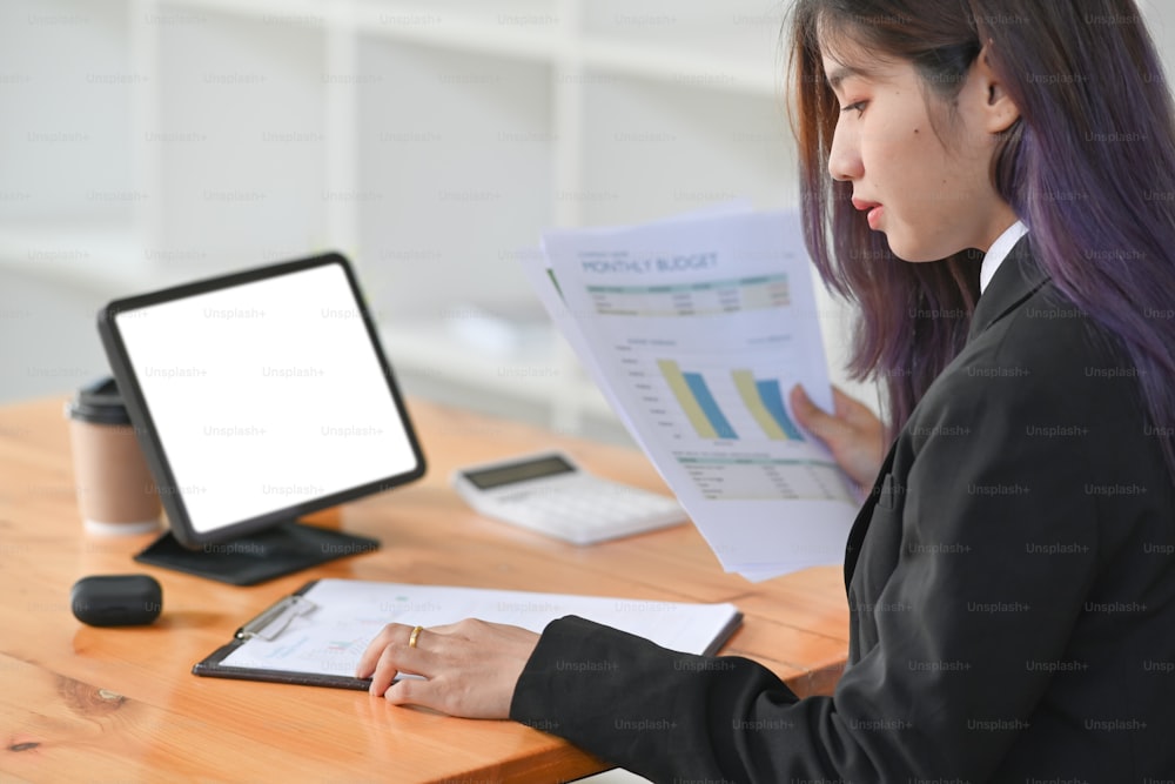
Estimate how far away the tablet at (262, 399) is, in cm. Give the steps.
Endpoints: (138, 435), (385, 352)
Real size ≈ 19.5 cm
Size in the image = √((385 − 138)² + (435 − 352)²) = 261 px
Focal length ≈ 3380 px
Distance from the camera = focal length × real size ÷ size in the image = 3380 × 19.5 ÷ 261 = 252.5 cm
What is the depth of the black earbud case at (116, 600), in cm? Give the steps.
Endpoints: (70, 600), (163, 600)
Real size ≈ 6.5 cm
Size in the image = 163 − 70 = 93 px
Distance from the camera = focal length × real size ÷ size in the image = 3380 × 6.5 ÷ 93 = 236.2 cm
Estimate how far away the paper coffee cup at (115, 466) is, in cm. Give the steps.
Endpoints: (81, 389), (130, 534)
Real size ≈ 11.6 cm
Size in the image = √((130 − 81)² + (534 − 389)²) = 153 px
Distance from the camera = focal length × real size ÷ size in the image = 3380 × 11.6 ÷ 153 = 256.3 cm
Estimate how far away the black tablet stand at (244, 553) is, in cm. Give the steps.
Endpoints: (136, 560), (379, 542)
Real size ≈ 18.0 cm
Size in the image = √((379 − 136)² + (560 − 542)²) = 244 px
Distance from the camera = focal length × real size ÷ size in the image = 3380 × 18.0 ÷ 244 = 249.3 cm
